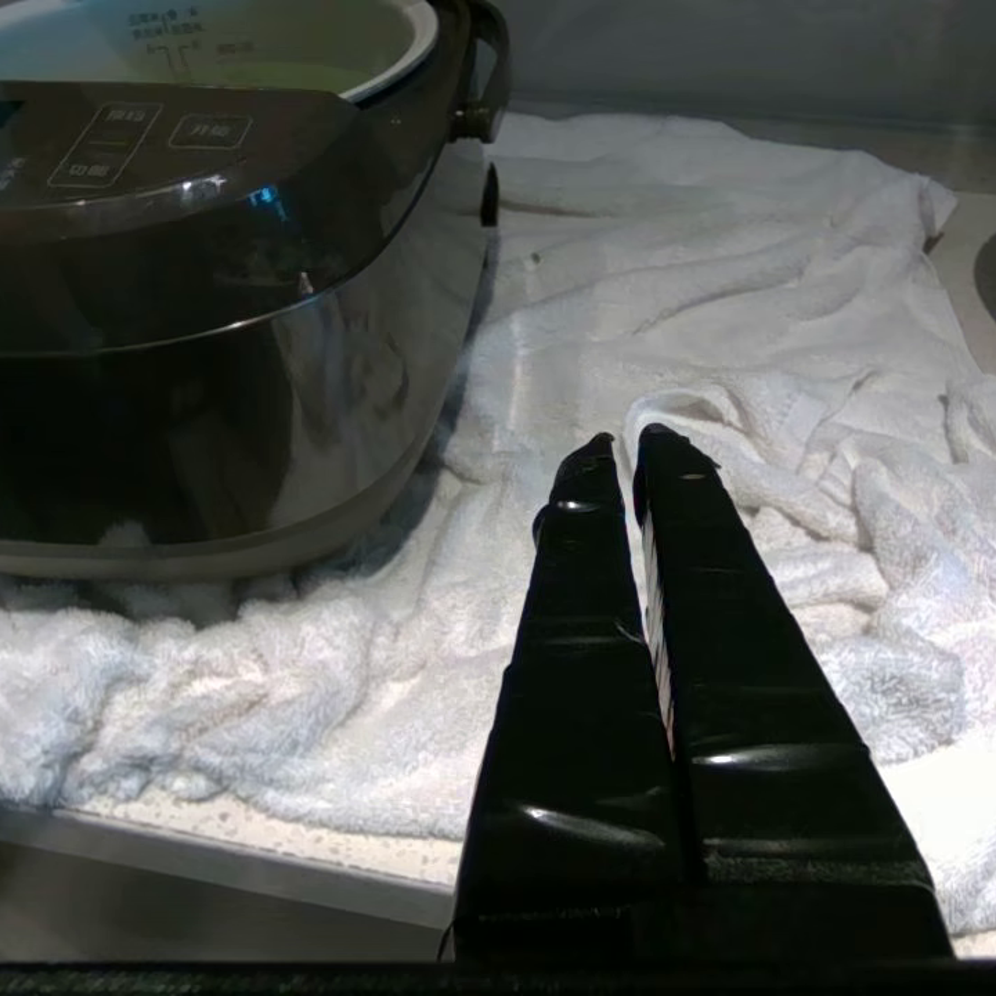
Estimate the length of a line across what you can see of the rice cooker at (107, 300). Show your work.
Physical size ≈ 16.9 cm
Endpoints: (82, 82), (141, 579)
Apparent size = √((141 - 82)² + (579 - 82)²) = 500 px
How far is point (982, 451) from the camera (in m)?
0.424
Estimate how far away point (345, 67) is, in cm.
47.9
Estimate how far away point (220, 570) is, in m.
0.337
